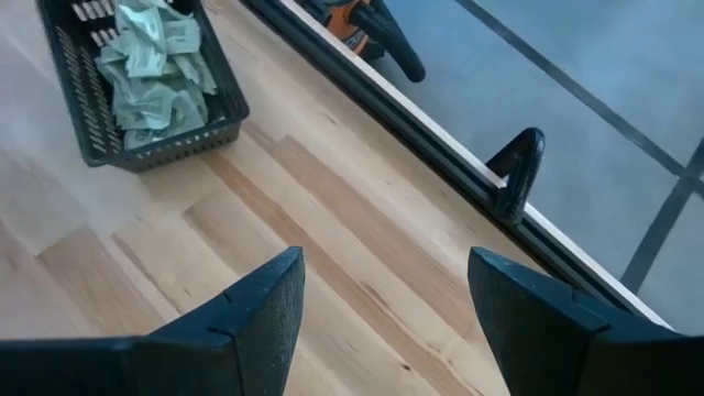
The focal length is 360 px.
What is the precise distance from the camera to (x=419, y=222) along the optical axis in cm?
31.3

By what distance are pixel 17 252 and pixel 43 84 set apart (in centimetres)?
14.6

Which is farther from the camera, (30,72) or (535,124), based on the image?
(535,124)

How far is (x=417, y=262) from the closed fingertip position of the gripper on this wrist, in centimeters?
19.9

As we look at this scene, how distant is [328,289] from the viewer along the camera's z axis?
0.282 m

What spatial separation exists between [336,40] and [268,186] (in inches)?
6.70

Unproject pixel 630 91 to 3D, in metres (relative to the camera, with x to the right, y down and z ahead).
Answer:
(1.301, -0.510, 1.692)

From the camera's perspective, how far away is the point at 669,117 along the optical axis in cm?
167.3

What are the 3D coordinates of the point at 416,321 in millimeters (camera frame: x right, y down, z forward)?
(46, 98, 284)

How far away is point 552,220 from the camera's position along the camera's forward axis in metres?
1.368

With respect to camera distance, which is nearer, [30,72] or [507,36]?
[30,72]

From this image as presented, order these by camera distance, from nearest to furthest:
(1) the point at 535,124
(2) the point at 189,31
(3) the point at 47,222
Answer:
(3) the point at 47,222 < (2) the point at 189,31 < (1) the point at 535,124

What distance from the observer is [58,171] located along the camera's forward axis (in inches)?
10.99

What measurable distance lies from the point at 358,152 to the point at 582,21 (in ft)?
6.780

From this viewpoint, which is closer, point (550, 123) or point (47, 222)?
point (47, 222)

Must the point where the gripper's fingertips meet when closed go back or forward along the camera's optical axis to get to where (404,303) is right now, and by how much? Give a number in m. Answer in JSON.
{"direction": "forward", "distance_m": 0.178}

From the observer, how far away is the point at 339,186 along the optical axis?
0.313 metres

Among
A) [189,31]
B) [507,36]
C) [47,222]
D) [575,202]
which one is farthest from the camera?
[507,36]

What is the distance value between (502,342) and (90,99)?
326 mm

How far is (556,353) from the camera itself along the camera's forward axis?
6.7 centimetres

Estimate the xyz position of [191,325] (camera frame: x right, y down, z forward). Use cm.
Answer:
(-2.9, 2.2, 6.2)

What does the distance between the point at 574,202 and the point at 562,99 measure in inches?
19.80

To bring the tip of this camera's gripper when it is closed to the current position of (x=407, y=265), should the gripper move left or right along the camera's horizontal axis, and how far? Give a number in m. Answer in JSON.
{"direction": "right", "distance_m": 0.030}

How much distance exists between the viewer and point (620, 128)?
1.598m

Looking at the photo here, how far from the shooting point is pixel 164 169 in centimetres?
29.3

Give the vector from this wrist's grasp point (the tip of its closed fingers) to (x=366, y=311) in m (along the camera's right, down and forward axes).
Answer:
(-0.004, 0.070, 0.171)

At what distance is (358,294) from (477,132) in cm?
130.7
